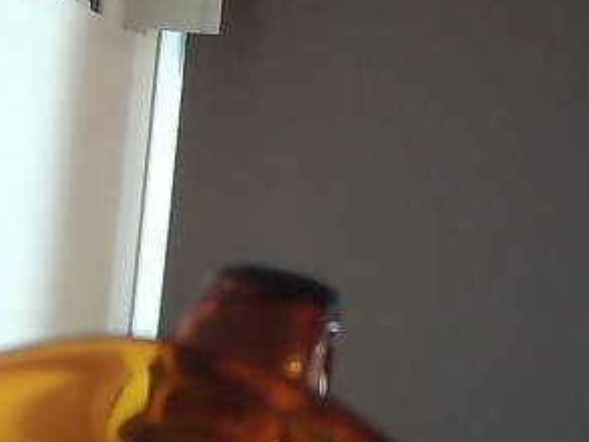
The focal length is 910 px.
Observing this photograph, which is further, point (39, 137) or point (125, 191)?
point (125, 191)

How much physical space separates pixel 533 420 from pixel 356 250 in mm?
123

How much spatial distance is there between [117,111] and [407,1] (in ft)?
0.558

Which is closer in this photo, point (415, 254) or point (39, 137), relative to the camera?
point (39, 137)

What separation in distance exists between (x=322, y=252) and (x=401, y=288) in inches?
1.83

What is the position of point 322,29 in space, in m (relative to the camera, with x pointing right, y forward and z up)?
(0.016, 0.505, 0.107)

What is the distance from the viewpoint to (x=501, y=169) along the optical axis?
47.8 centimetres

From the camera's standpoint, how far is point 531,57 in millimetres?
477

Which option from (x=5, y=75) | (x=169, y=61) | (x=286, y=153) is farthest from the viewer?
(x=169, y=61)

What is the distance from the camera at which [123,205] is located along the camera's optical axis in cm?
52.3

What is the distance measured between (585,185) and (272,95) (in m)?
0.173

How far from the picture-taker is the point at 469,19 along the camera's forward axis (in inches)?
19.11

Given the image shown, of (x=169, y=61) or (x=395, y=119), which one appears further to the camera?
(x=169, y=61)

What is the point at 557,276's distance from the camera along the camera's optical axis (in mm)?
469

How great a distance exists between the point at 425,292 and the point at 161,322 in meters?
0.152

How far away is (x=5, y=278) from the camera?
40.8cm

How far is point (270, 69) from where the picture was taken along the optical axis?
1.683 ft

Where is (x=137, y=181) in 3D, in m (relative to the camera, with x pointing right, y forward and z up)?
(-0.093, 0.538, 0.023)

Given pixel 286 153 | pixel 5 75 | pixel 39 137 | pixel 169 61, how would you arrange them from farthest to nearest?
pixel 169 61 → pixel 286 153 → pixel 39 137 → pixel 5 75

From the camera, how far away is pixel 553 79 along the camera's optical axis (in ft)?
1.553

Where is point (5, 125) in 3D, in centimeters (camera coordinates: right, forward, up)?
(-12.8, 39.7, 4.2)

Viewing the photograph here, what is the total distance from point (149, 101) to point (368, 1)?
14.6 centimetres

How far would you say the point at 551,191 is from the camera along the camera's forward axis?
0.471 meters
